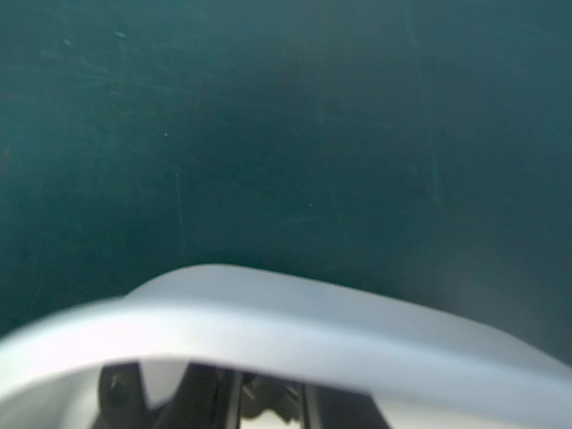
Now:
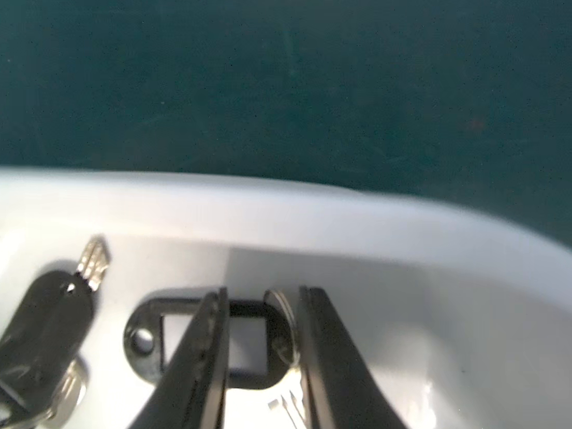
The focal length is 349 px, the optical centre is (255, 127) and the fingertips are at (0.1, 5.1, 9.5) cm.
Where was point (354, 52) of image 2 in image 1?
[495, 191]
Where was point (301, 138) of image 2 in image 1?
[438, 264]
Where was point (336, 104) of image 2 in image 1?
[474, 237]
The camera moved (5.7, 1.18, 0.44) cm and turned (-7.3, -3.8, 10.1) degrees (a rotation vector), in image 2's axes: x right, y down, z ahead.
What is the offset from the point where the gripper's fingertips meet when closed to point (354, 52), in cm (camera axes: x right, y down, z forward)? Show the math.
Match in image 1: (495, 191)
Lens distortion: small
Without the rotation = (495, 191) rotated by (7.3, 3.8, -10.1) degrees = (533, 101)
Parallax in x = 533 - 354 = 179 px
Pixels from centre = 533 - 255 = 278 px
Depth = (focal length × move right - pixels from centre × move ahead) / parallax = (349 × 5.7 - 278 × 0.44) / 179 = (1989.3 - 122.32) / 179 = 1866.98 / 179 = 10.4 cm
Right of the camera = (x - centre x) × depth / focal length = (354 - 255) × 10.4 / 349 = 3.0 cm
Down from the camera = (y - centre y) × depth / focal length = (52 - 127) × 10.4 / 349 = -2.2 cm
From the fingertips = (right, down, depth) - fingertips = (3.0, -2.2, 10.4) - (0.1, 5.1, 9.5) = (2.9, -7.3, 0.9) cm
Between the fingers? no
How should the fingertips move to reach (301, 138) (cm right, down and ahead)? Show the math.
Match in image 1: (438, 264)
Lens distortion: small
Without the rotation = (438, 264) rotated by (7.3, 3.8, -10.1) degrees = (479, 184)
Parallax in x = 479 - 301 = 178 px
Pixels from centre = 479 - 255 = 224 px
Depth = (focal length × move right - pixels from centre × move ahead) / parallax = (349 × 5.7 - 224 × 0.44) / 178 = (1989.3 - 98.56) / 178 = 1890.74 / 178 = 10.6 cm
Right of the camera = (x - centre x) × depth / focal length = (301 - 255) × 10.6 / 349 = 1.4 cm
Down from the camera = (y - centre y) × depth / focal length = (138 - 127) × 10.6 / 349 = 0.3 cm
From the fingertips = (right, down, depth) - fingertips = (1.4, 0.3, 10.6) - (0.1, 5.1, 9.5) = (1.3, -4.8, 1.1) cm
Between the fingers? no
